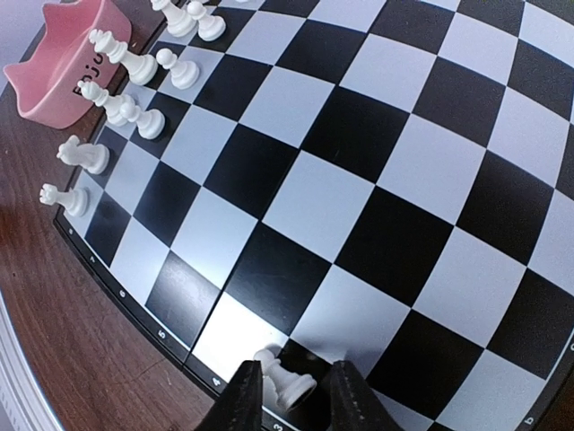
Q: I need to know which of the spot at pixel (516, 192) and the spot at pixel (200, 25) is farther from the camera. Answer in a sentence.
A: Of the spot at pixel (516, 192) and the spot at pixel (200, 25), the more remote from the camera is the spot at pixel (200, 25).
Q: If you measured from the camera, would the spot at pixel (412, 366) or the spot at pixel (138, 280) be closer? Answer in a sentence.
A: The spot at pixel (412, 366) and the spot at pixel (138, 280) differ in depth, and the closer of them is the spot at pixel (412, 366).
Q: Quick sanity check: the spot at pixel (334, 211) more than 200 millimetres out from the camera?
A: no
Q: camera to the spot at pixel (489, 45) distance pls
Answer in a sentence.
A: The distance from the camera to the spot at pixel (489, 45) is 99 millimetres.
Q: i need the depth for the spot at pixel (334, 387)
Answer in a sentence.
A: From the viewpoint of this photo, the spot at pixel (334, 387) is 86 millimetres away.
